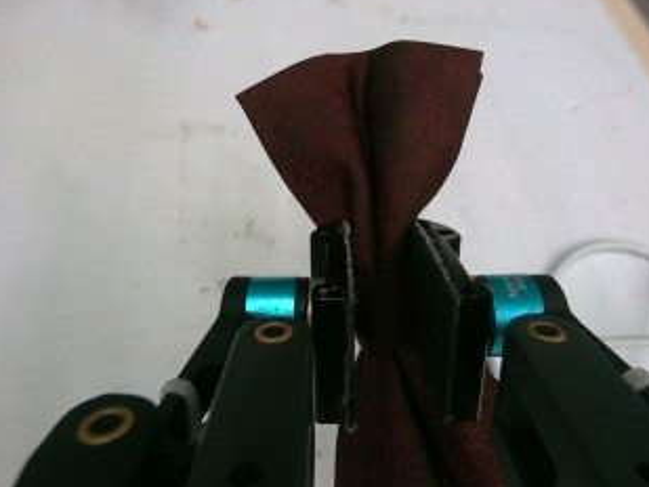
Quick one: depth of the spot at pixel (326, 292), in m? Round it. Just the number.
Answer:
0.08
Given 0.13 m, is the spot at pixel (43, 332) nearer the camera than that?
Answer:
Nope.
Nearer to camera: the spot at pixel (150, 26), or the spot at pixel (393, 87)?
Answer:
spot at pixel (393, 87)
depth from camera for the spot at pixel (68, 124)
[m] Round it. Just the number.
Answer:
0.24
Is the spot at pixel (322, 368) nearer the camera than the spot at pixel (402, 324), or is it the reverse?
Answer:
spot at pixel (322, 368)
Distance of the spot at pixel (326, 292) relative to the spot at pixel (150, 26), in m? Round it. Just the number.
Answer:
0.28
